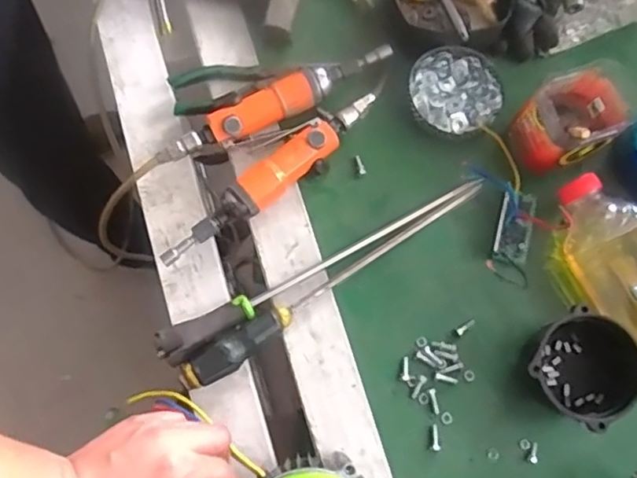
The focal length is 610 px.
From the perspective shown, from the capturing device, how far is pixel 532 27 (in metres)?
0.676

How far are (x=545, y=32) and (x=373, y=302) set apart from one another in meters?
0.359

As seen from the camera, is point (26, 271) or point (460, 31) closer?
point (460, 31)

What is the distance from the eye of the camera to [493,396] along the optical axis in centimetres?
60.2

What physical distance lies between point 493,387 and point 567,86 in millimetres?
326

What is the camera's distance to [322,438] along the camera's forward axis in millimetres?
583

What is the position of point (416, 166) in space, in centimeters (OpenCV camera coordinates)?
(10.6, -7.8, 65.5)

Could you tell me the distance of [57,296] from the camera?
1361 millimetres

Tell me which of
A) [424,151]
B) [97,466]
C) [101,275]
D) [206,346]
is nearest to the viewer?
[97,466]

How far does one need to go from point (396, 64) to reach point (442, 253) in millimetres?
216

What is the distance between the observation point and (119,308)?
1353 mm

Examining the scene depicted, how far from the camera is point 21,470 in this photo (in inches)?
15.32

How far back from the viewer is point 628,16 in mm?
683

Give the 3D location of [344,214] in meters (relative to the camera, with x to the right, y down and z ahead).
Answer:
(0.027, -0.026, 0.645)

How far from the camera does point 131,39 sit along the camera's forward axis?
69.2 centimetres

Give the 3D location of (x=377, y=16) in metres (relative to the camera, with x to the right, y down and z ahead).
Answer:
(0.068, -0.258, 0.703)

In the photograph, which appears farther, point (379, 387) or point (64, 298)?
point (64, 298)

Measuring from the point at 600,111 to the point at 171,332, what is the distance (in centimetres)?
50.0

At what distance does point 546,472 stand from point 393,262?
9.83 inches

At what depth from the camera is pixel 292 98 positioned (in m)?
0.654

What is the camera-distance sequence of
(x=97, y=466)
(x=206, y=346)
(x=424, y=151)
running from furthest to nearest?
(x=424, y=151) > (x=206, y=346) > (x=97, y=466)

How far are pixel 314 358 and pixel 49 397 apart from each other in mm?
957

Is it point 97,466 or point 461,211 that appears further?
point 461,211
